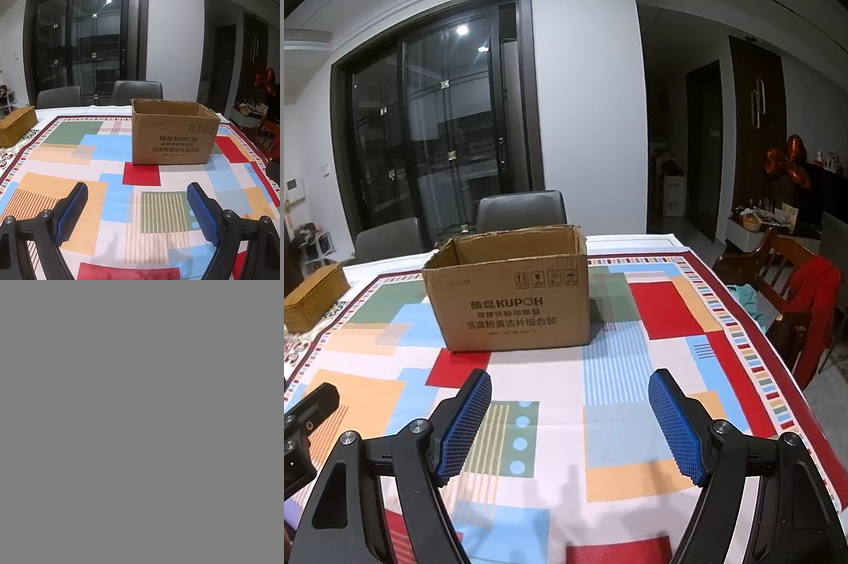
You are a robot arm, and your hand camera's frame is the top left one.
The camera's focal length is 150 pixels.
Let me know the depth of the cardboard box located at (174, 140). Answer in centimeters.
36.1 centimeters.
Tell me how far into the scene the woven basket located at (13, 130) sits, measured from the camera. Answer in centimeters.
44.9 centimeters.
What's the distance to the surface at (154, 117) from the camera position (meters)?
0.328 meters.
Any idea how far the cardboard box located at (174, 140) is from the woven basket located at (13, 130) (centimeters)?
63.8 centimeters.
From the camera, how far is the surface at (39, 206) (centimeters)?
25.6 centimeters.
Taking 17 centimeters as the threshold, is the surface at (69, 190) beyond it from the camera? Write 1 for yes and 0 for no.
1
